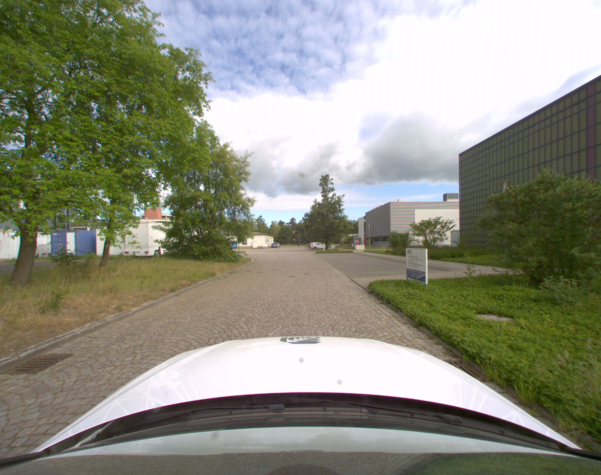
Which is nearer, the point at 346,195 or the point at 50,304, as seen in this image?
the point at 50,304

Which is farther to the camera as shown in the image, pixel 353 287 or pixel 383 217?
pixel 383 217

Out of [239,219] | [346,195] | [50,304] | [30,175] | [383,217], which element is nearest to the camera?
[50,304]

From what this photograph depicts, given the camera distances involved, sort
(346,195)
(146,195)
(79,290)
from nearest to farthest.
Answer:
(79,290)
(146,195)
(346,195)

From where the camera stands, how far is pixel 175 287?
7.63 meters

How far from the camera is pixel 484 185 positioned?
2270cm

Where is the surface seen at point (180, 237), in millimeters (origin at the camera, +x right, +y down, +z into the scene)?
(-8469, -15, 17048)

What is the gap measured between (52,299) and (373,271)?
11.8 meters

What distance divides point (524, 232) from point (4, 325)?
1120cm

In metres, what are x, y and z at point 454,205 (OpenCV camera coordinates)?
(28.39, -5.80, 45.97)

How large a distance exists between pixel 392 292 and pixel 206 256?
1246cm

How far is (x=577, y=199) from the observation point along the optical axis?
5.88 metres

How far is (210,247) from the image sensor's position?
51.8 feet

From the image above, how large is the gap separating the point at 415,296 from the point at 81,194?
880 centimetres

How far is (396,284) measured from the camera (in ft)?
25.9

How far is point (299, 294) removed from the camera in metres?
7.38

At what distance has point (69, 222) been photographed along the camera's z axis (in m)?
5.96

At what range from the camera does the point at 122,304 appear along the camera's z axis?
18.3 feet

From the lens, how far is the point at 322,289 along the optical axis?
27.0ft

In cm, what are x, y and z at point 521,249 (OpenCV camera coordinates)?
(561, 32, 631)

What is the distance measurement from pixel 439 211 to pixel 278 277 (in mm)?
44390

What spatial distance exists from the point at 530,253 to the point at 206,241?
50.7 ft

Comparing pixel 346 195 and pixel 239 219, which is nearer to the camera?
pixel 239 219
